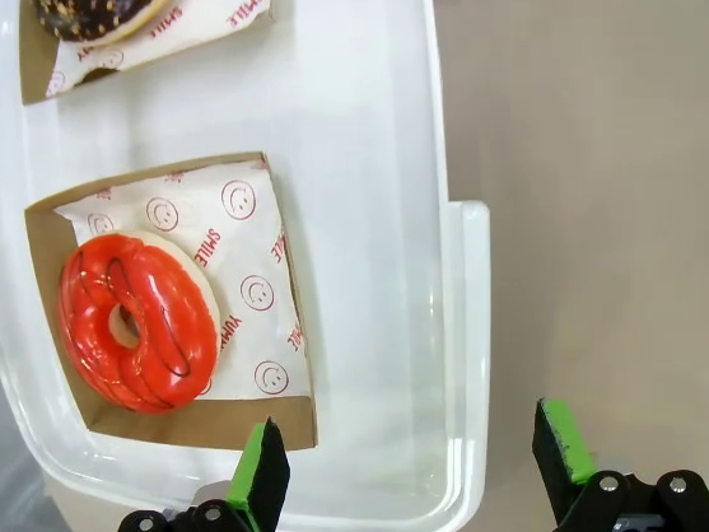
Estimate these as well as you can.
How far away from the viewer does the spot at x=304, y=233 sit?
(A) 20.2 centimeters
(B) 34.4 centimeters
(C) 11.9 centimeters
(A)

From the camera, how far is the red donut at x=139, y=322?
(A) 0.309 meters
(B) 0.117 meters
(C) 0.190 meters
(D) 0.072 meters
(C)

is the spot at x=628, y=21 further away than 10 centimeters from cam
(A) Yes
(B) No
(A)

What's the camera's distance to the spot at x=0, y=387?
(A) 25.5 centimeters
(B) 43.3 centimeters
(A)

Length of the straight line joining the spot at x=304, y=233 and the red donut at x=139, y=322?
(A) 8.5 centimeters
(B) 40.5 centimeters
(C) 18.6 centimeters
(A)

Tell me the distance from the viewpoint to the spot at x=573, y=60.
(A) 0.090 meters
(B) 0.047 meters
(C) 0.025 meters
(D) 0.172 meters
(D)

